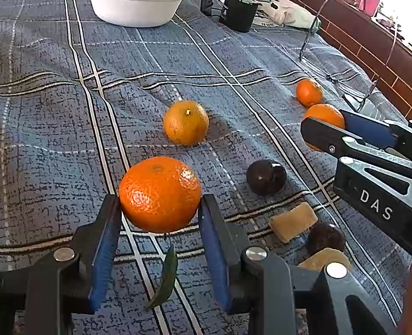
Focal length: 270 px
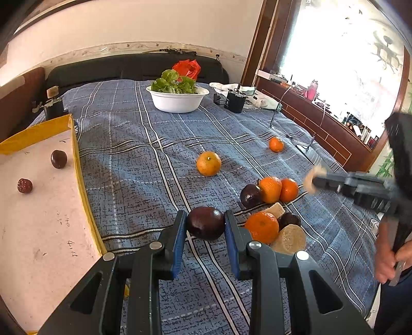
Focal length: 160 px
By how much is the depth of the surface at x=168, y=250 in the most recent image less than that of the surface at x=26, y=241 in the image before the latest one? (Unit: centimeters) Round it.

5

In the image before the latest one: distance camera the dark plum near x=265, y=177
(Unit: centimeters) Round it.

19

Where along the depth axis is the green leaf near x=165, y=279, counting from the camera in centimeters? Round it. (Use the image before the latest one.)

14

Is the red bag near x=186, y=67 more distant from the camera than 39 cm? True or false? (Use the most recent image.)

true

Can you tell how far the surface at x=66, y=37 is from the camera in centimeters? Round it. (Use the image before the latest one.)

25

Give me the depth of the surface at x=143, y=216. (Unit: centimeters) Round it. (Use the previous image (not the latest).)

11

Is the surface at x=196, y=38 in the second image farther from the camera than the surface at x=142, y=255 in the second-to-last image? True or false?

true

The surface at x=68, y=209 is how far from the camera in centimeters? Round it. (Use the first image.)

14

